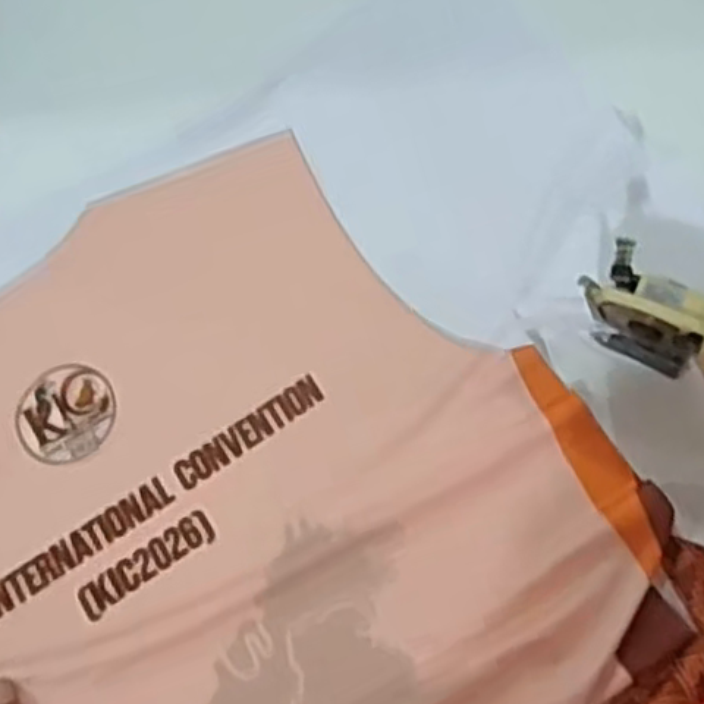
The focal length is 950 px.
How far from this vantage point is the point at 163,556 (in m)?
0.66

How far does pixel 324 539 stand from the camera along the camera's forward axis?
0.65 m

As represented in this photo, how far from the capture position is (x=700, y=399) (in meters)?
0.62

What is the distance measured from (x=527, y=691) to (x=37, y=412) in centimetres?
37.1

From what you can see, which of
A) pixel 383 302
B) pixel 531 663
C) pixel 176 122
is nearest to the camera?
pixel 531 663

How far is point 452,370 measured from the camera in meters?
0.66

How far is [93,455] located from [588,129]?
0.43 metres

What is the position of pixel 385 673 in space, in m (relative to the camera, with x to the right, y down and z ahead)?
(0.022, 0.196, 0.624)

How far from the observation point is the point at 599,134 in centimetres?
69.4

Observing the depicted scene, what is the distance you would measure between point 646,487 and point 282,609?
0.799 feet

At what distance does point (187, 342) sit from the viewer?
67.5 centimetres

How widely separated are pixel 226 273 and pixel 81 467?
16.2 cm

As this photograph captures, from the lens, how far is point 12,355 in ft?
2.26

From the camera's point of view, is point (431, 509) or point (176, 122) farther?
point (176, 122)

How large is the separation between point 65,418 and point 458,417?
0.888ft

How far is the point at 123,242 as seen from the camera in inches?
26.79

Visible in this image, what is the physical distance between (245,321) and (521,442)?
8.12 inches

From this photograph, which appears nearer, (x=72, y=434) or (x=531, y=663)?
(x=531, y=663)

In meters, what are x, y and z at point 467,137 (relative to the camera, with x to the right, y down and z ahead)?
(0.091, -0.170, 0.733)

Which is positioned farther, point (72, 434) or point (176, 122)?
point (176, 122)

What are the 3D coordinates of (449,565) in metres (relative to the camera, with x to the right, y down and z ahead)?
(0.064, 0.135, 0.635)

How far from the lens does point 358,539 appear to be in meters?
0.64

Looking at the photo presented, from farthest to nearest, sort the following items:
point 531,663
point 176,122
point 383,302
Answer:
1. point 176,122
2. point 383,302
3. point 531,663
